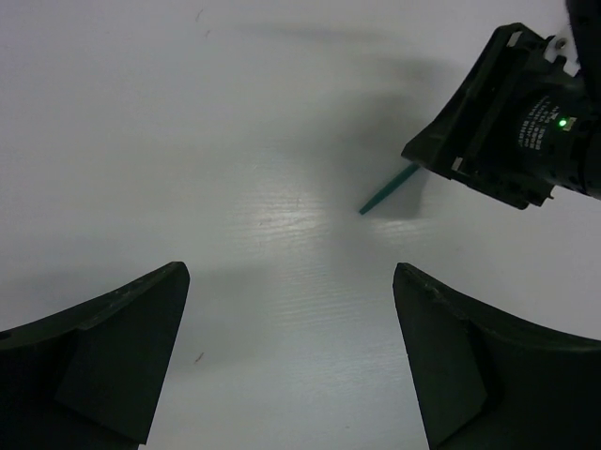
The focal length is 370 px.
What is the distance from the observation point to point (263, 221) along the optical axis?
0.309m

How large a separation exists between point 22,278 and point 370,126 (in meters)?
0.305

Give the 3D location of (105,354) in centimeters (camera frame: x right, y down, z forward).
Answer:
(-4.8, 3.0, 8.8)

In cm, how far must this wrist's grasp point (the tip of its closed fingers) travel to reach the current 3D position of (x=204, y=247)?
16.5

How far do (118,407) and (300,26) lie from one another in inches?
12.73

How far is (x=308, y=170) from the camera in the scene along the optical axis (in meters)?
0.319

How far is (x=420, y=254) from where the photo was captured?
1.126ft

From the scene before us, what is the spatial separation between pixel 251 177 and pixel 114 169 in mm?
106

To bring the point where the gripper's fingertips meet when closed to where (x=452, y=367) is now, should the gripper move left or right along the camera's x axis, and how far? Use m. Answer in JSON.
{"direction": "right", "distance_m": 0.044}

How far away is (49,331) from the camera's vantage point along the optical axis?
0.078 meters

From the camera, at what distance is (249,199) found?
307 mm

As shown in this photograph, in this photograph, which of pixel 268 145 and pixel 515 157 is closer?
pixel 515 157

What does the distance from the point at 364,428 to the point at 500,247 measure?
0.219 m

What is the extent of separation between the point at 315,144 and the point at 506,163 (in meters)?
0.152

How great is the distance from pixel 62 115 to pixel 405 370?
0.357 metres

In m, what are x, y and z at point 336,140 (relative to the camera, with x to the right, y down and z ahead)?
(0.030, -0.080, 0.326)

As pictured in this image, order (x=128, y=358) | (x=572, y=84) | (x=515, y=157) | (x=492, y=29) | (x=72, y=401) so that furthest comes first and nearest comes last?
(x=492, y=29) > (x=515, y=157) > (x=572, y=84) > (x=128, y=358) > (x=72, y=401)

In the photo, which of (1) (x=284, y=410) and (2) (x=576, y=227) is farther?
(2) (x=576, y=227)

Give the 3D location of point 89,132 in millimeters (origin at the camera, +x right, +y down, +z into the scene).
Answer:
(-164, -75, 279)

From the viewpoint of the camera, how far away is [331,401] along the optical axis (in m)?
0.320

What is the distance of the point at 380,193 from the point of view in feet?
1.095

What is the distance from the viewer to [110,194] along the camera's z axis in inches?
11.06

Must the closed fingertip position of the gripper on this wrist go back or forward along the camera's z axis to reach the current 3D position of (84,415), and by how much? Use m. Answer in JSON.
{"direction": "back", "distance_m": 0.069}

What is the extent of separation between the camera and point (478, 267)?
1.176 feet

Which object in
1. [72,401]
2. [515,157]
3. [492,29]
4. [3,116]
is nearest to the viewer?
[72,401]

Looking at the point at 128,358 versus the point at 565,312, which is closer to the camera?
the point at 128,358

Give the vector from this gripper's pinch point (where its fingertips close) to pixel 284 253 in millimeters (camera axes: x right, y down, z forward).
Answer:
(-10, 4, 163)
